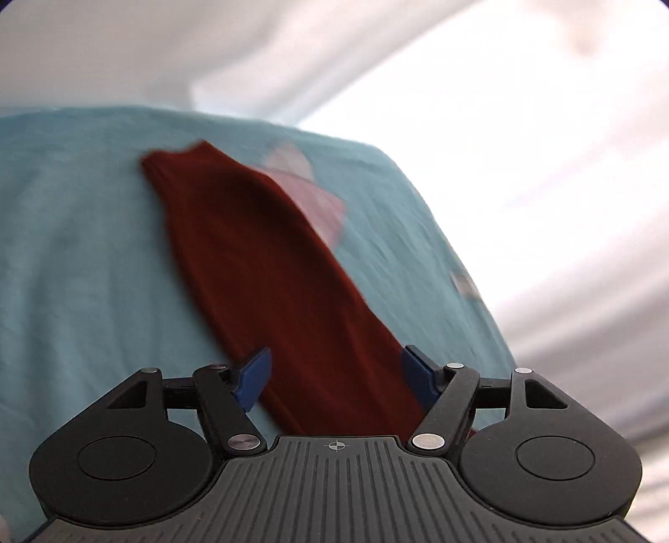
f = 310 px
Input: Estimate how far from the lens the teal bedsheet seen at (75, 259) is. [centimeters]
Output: 12.4 cm.
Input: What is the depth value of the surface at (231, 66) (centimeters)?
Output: 42.9 cm.
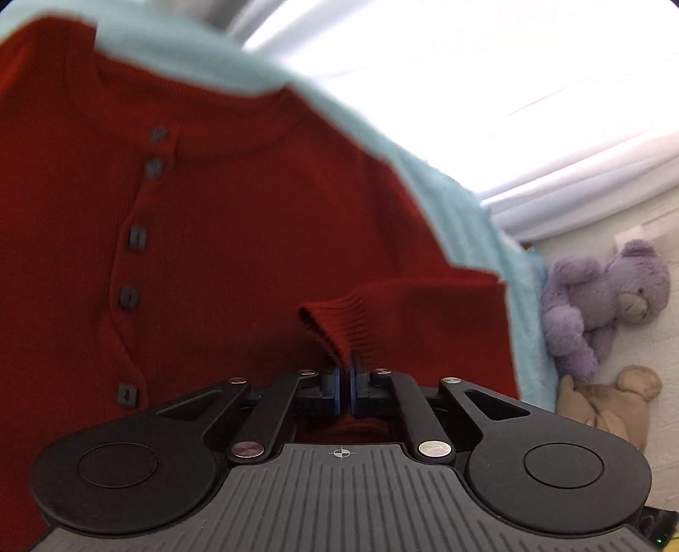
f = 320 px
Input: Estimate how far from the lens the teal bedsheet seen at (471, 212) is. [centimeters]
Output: 40.5 cm.
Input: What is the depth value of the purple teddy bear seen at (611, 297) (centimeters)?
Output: 43.6 cm.
